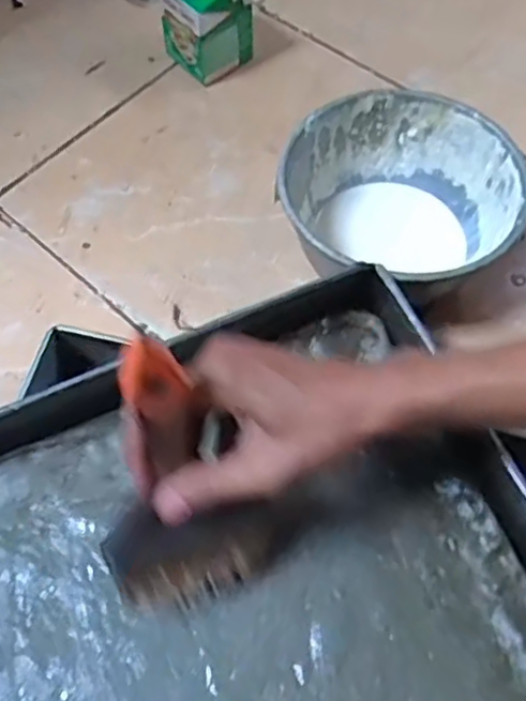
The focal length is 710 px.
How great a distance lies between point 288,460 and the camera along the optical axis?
0.369 m

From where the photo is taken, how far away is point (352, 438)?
36.5 cm

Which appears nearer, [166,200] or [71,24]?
[166,200]

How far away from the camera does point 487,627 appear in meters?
0.465

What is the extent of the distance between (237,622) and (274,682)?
0.135ft

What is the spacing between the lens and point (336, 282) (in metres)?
0.523

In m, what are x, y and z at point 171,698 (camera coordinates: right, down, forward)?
(-0.056, 0.213, 0.448)

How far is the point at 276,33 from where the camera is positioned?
0.844 m

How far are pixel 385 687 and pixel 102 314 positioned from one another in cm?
37.8

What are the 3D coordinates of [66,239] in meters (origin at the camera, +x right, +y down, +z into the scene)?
(-0.193, -0.110, 0.688)

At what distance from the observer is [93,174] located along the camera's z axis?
2.379 ft

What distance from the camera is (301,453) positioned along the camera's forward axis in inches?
14.45

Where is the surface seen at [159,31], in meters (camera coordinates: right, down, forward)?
(-0.124, -0.381, 0.825)

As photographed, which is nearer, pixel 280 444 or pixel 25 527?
pixel 280 444

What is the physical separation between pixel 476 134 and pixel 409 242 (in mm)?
114

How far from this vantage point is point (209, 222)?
698 mm

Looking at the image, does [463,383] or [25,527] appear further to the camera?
[25,527]

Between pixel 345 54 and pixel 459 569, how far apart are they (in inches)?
23.21

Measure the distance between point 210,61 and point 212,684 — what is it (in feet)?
2.021

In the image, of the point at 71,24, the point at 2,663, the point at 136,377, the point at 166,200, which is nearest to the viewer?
the point at 136,377

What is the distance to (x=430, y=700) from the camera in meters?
0.450

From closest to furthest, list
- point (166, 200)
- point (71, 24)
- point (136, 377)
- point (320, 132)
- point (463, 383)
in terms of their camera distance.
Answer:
point (136, 377) < point (463, 383) < point (320, 132) < point (166, 200) < point (71, 24)

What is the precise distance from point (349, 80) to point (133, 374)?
57.3 cm
